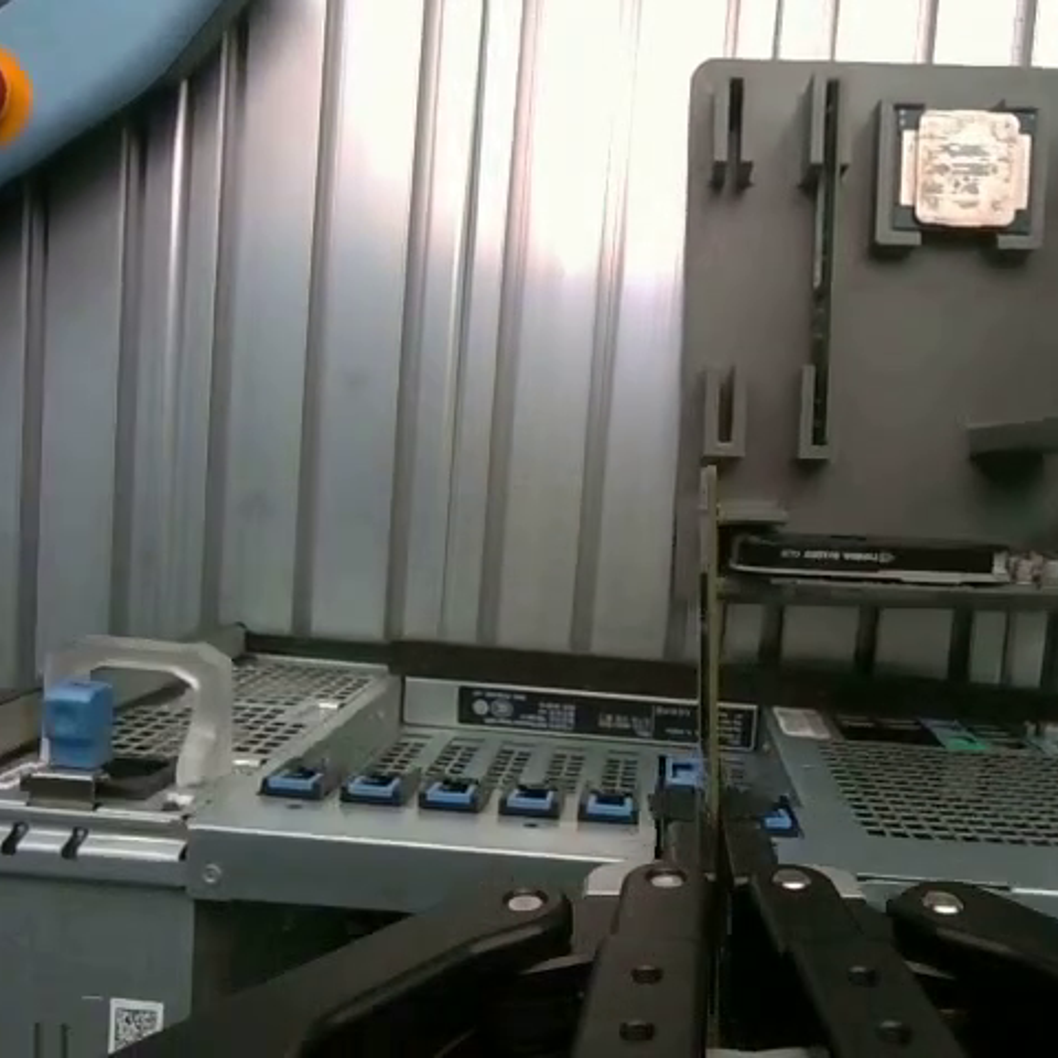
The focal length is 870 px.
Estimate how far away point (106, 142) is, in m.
0.35
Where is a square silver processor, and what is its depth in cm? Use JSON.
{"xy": [966, 166], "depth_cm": 32.8}
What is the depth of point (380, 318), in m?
0.35
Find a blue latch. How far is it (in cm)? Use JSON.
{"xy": [78, 706], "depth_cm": 20.3}
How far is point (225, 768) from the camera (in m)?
0.23
